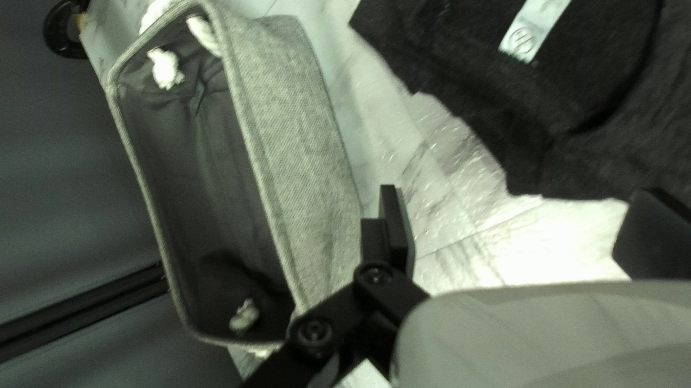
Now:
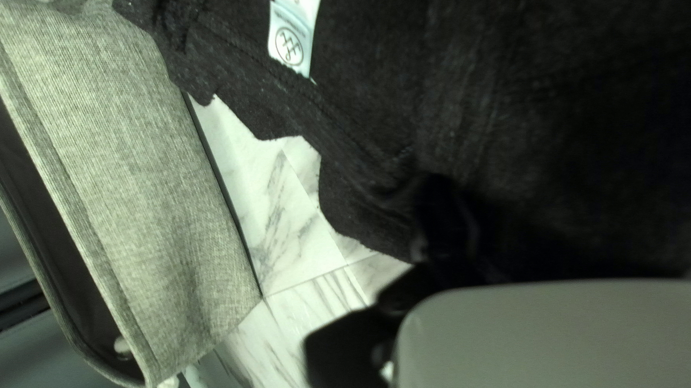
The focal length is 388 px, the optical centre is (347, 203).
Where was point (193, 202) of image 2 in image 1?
[342, 183]
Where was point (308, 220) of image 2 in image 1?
[442, 198]
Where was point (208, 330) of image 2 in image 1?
hidden
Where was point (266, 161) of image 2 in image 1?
[407, 151]
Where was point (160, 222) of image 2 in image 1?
[323, 194]
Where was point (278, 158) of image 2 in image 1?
[420, 147]
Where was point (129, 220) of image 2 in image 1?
[302, 190]
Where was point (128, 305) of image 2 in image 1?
[294, 263]
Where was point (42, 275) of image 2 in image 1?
[168, 257]
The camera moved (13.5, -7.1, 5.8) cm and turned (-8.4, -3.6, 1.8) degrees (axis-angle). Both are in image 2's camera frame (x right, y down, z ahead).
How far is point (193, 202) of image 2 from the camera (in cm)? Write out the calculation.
Match in image 1: (342, 183)
Lens distortion: small
With the camera's turn undone = (342, 183) rotated by (8.4, 3.6, -1.8) degrees = (365, 125)
Disparity in x = 365 - 193 = 172 px
Pixels from centre = 365 - 347 = 18 px
Depth = (focal length · move right - pixels from centre · move ahead) / disparity = (388 · 13.5 - 18 · 5.8) / 172 = (5238 - 104.4) / 172 = 5133.6 / 172 = 29.8 cm
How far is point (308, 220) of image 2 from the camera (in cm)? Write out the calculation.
Match in image 1: (442, 198)
Lens distortion: small
With the camera's turn undone = (442, 198) rotated by (8.4, 3.6, -1.8) degrees = (469, 136)
Disparity in x = 469 - 308 = 161 px
Pixels from centre = 469 - 347 = 122 px
Depth = (focal length · move right - pixels from centre · move ahead) / disparity = (388 · 13.5 - 122 · 5.8) / 161 = (5238 - 707.6) / 161 = 4530.4 / 161 = 28.1 cm
